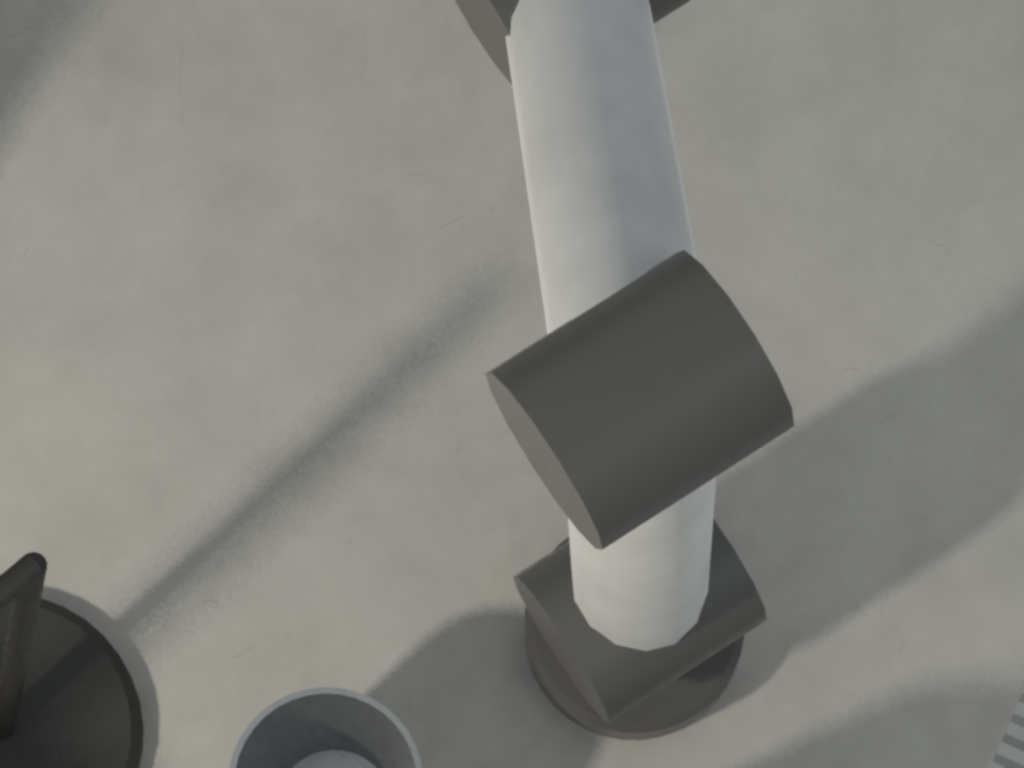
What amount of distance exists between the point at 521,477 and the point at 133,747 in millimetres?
235

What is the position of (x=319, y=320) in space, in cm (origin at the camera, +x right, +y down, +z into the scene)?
(-9.7, -3.2, 203.8)

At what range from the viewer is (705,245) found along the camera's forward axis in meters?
2.047

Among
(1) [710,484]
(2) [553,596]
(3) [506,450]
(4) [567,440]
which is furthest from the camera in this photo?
(3) [506,450]

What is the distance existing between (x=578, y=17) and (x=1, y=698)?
0.466 meters

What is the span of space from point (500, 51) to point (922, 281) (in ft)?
1.205

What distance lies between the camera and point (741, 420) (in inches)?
60.41

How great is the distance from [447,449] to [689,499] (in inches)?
16.56

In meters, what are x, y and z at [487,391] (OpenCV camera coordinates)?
(-0.012, 0.004, 2.030)

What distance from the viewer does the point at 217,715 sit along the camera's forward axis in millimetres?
1994

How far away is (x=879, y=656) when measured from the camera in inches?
78.79

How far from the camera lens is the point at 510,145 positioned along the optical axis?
81.02 inches

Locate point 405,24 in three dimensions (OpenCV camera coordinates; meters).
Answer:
(-0.055, -0.185, 2.072)

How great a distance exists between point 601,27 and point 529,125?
54mm

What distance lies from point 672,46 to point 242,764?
445 millimetres

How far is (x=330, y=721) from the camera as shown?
76.26 inches

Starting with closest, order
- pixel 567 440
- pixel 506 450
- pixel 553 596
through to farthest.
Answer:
pixel 567 440 → pixel 553 596 → pixel 506 450

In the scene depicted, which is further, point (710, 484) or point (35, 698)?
point (35, 698)

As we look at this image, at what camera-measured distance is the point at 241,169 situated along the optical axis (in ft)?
6.741

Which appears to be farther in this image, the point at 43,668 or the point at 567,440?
the point at 43,668

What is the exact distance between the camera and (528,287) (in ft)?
6.699

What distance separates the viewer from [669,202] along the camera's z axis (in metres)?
1.611

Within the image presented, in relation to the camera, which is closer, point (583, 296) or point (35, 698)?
point (583, 296)
